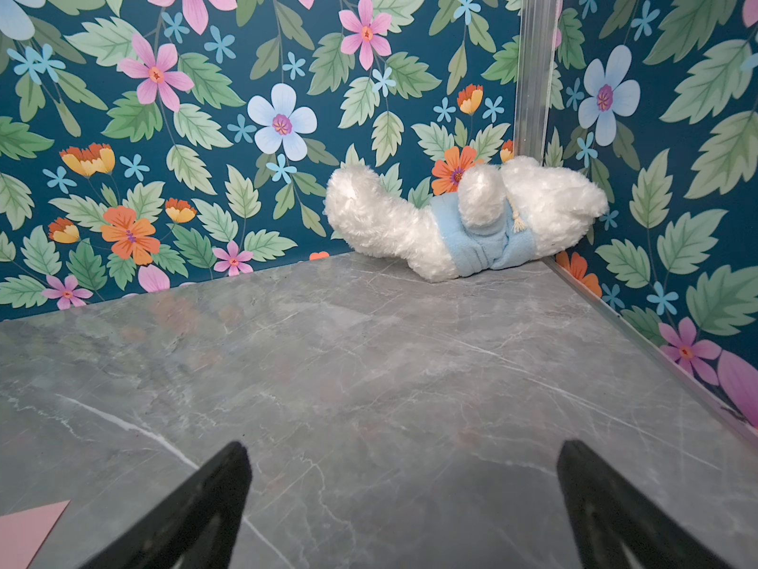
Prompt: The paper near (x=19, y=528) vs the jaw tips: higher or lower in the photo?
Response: lower

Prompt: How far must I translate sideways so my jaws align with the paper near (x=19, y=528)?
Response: left by 10.2 inches

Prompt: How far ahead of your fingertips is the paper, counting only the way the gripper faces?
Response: 2.3 inches

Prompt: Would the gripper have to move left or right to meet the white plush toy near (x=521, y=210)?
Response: right

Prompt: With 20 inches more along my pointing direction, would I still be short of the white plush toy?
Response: no

